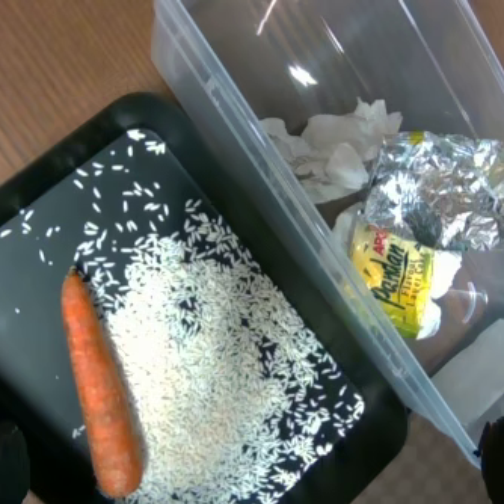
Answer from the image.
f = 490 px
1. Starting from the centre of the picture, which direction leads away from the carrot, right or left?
Right.
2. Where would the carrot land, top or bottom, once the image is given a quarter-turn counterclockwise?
Bottom.
